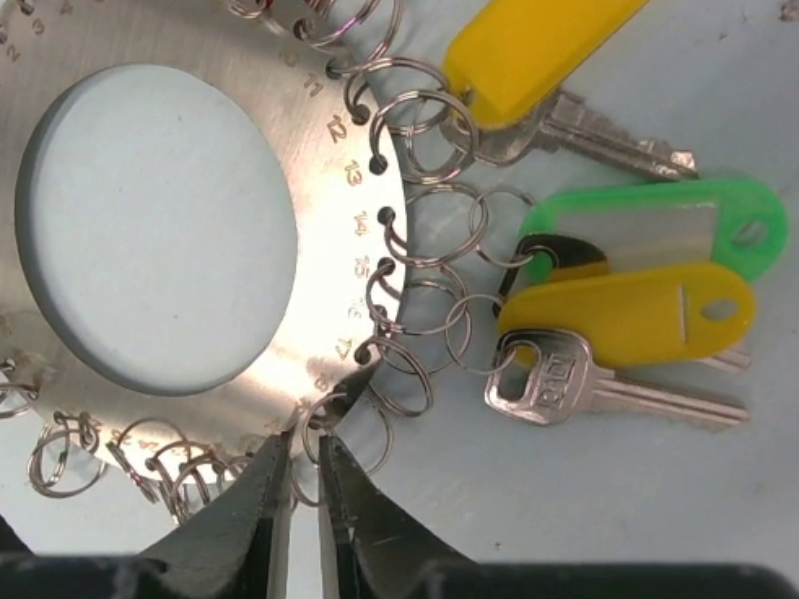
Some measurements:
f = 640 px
To list the top yellow-tagged key at column 537, row 56 after the green tag at column 659, row 227 when naming things across the image from one edge to the other, which edge, right or left, do you begin at?
=> right
If you scanned the image starting at its right edge, which would you reach last, the top yellow-tagged key at column 537, row 56 or the green tag at column 659, row 227?
=> the top yellow-tagged key
